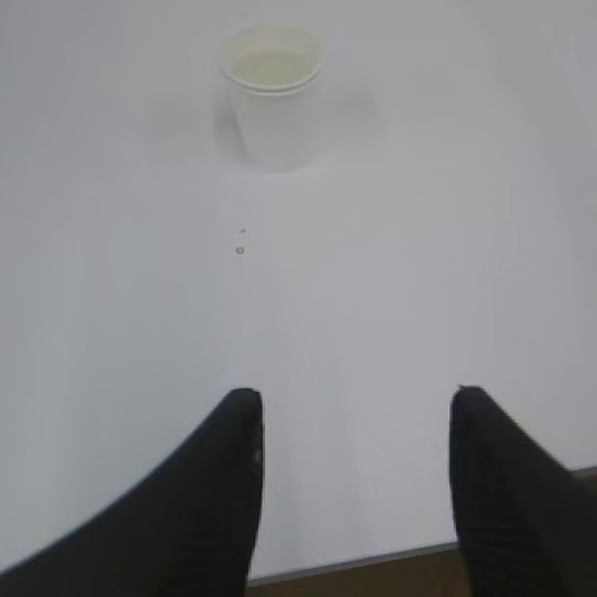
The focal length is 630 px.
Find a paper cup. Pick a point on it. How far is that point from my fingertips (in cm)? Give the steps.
Where the fingertips would meet: at (357, 434), depth ≈ 12.0 cm
Paper cup: at (270, 65), depth ≈ 45.5 cm
Ahead = object depth − fingertip depth = 45.5 − 12.0 = 33.5 cm
Right of the fingertips ≈ -5.6 cm
Down from the fingertips ≈ -17.8 cm
Straight-line distance = √(ahead² + right² + down²) = √(33.5² + (-5.6)² + (-17.8)²) = 38.3 cm
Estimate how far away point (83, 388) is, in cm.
38.4
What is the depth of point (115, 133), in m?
0.514
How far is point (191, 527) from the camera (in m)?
0.075
